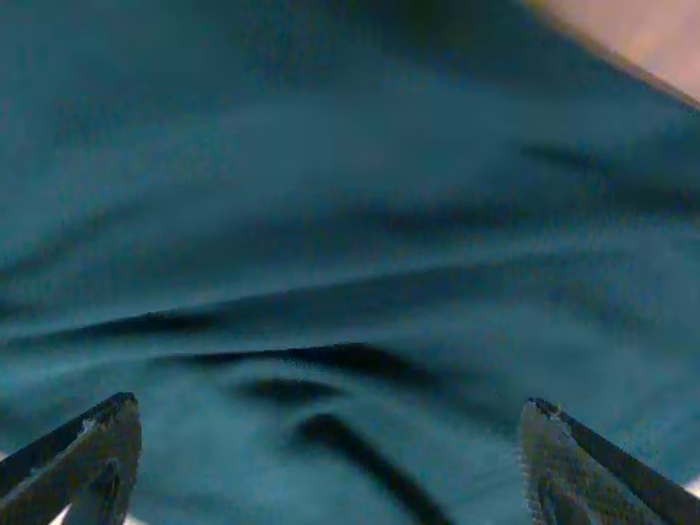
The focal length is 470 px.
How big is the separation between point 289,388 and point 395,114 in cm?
14.3

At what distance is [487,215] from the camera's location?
21.3 centimetres

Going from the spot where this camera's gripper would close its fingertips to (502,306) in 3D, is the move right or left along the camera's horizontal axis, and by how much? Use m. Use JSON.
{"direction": "right", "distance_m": 0.075}

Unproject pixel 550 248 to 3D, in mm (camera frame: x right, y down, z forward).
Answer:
(89, -6, 214)

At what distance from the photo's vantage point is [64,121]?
21.8 cm

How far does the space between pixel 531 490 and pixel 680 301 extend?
0.556 ft

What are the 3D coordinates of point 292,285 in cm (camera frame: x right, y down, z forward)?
(-2.8, 1.1, 22.8)

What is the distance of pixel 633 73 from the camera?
194 mm

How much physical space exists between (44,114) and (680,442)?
0.34 metres

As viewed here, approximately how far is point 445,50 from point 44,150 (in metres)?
0.19

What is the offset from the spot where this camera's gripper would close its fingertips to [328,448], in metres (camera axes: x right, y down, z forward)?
(-0.007, 0.064, 0.154)

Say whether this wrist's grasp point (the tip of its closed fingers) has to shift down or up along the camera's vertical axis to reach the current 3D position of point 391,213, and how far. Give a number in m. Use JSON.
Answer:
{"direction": "up", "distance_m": 0.057}

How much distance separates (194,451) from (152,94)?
18.7cm

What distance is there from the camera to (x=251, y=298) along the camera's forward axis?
0.23 metres

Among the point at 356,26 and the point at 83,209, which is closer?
the point at 356,26

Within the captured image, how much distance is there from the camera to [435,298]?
224mm

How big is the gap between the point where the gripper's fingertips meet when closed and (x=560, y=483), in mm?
42

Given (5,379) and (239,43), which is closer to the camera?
(239,43)

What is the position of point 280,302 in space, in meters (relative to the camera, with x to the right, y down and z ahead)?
(-0.034, 0.020, 0.231)

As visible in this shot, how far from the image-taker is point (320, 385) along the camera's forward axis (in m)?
0.24

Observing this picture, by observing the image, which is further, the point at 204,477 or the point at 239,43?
the point at 204,477

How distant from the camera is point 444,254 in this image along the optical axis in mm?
219

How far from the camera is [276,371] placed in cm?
24.0

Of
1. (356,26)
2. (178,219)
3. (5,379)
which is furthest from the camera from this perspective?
(5,379)

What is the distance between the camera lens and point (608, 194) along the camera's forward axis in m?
0.21

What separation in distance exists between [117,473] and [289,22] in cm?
18.3

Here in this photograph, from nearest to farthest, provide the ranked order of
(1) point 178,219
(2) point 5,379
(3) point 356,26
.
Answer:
(3) point 356,26 < (1) point 178,219 < (2) point 5,379
